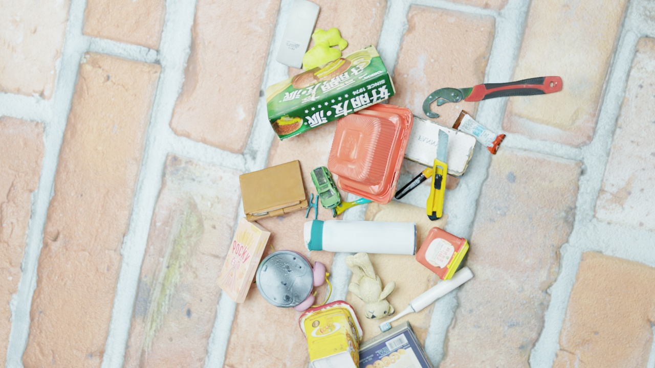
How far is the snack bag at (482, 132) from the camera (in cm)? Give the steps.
Edge pixels: (456, 119), (500, 145)
True size: about 10.1 cm
Apparent size = sqrt((500 - 456)^2 + (145 - 119)^2) = 51 px
Focal length: about 470 px
Distance = focal length * true size / apparent size = 470 * 10.1 / 51 = 93.1 cm
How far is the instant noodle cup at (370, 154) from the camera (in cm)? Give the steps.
Edge pixels: (380, 103), (356, 195)
True size: about 18.0 cm
Apparent size = sqrt((380 - 356)^2 + (195 - 103)^2) = 95 px
Distance = focal length * true size / apparent size = 470 * 18.0 / 95 = 89.1 cm
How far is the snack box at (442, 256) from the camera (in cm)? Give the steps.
Edge pixels: (464, 238), (440, 279)
True size: about 9.3 cm
Apparent size = sqrt((464 - 440)^2 + (279 - 238)^2) = 48 px
Distance = focal length * true size / apparent size = 470 * 9.3 / 48 = 91.1 cm
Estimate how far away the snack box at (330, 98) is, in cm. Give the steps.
Edge pixels: (268, 117), (386, 68)
True size: about 24.7 cm
Apparent size = sqrt((386 - 268)^2 + (117 - 68)^2) = 128 px
Distance = focal length * true size / apparent size = 470 * 24.7 / 128 = 90.7 cm
